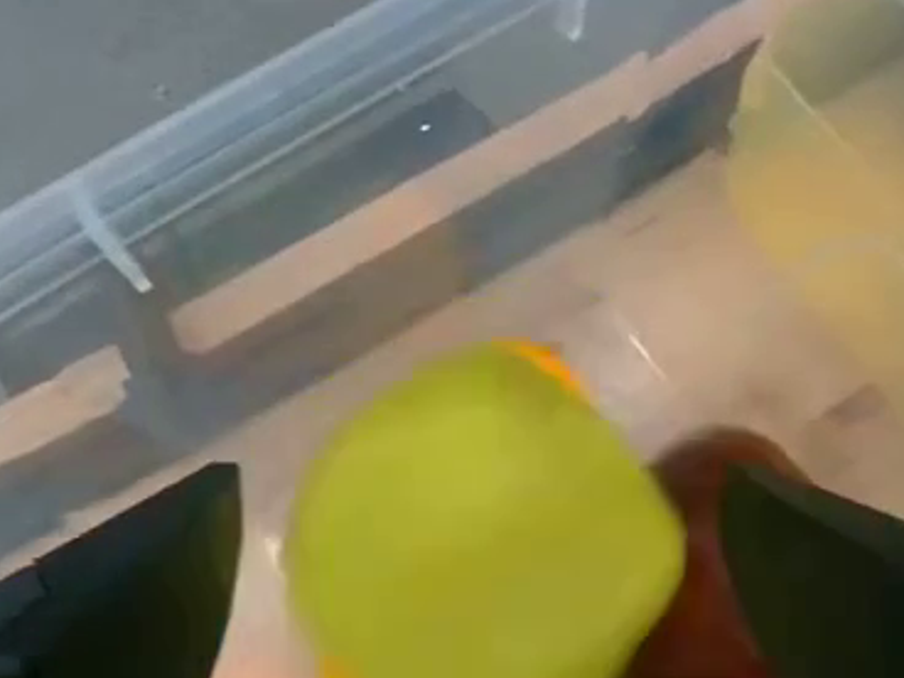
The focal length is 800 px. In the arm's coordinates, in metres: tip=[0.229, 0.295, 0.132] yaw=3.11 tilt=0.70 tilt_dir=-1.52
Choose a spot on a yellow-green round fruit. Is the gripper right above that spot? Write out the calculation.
Yellow-green round fruit: at (475, 553)
Going straight down, the gripper lands at: (485, 563)
Gap right in the picture ≈ -0.003 m
Gap up in the picture ≈ 0.002 m
Picture right, in the arm's axes = (cos(yaw), sin(yaw)) = (cos(3.11), sin(3.11)) = (-1.000, 0.032)
Picture up, in the arm's axes = (-sin(yaw), cos(yaw)) = (-0.032, -1.000)
Move = gap right * picture right + gap up * picture up = -0.003 * (-1.000, 0.032) + 0.002 * (-0.032, -1.000) = (0.003, -0.002) m
New position = tip + move = (0.229, 0.295) + (0.003, -0.002) = (0.232, 0.293) m
Length of the move = sqrt(0.003^2 + (-0.002)^2) = 0.004 m
Lined up (within 0.02 m)? 0.004 < 0.02, so yes
